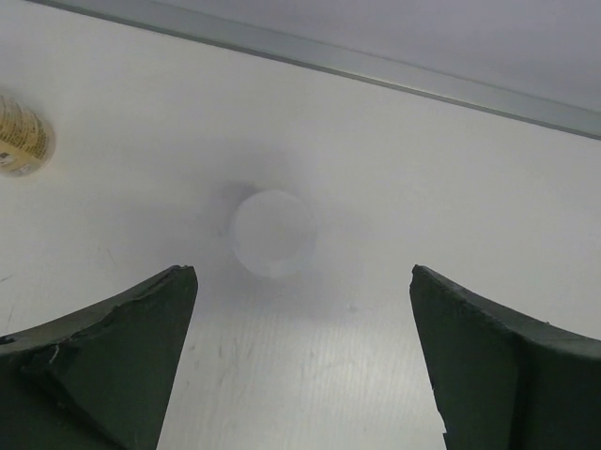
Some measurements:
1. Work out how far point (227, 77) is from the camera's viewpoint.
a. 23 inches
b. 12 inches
b.
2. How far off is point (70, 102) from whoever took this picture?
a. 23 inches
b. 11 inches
b.
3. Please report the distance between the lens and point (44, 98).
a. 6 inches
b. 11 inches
b.
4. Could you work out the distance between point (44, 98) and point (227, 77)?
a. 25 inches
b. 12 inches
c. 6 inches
c.
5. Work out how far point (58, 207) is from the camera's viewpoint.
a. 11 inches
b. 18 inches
a.
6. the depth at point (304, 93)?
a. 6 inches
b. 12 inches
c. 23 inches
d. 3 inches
b.
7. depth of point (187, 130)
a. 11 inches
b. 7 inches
a.
